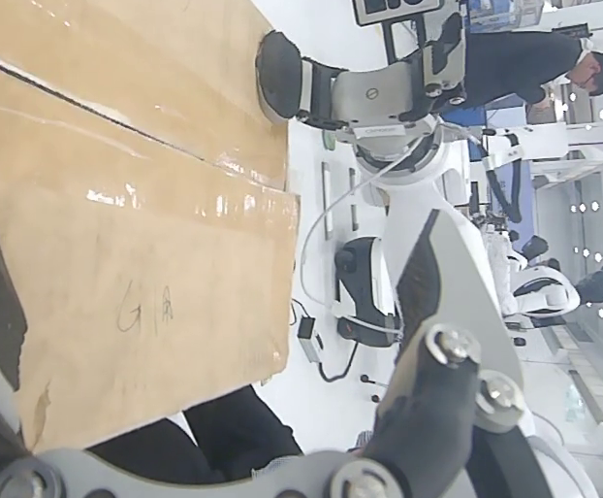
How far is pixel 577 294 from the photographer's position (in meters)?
2.772

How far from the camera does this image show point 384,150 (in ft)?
1.215

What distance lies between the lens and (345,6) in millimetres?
3807

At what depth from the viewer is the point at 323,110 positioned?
1.095ft

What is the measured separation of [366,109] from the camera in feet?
1.085

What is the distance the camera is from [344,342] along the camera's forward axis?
3.437 meters

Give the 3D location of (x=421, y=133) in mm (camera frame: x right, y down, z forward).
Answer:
(87, -84, 352)

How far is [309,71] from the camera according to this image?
0.330 m

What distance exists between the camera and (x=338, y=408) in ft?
10.793

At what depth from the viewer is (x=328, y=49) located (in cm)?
331.8

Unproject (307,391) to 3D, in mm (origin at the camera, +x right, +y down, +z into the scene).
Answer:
(27, 793, 2757)

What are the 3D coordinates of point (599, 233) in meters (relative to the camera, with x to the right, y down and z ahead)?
(4.686, -0.268, 8.219)
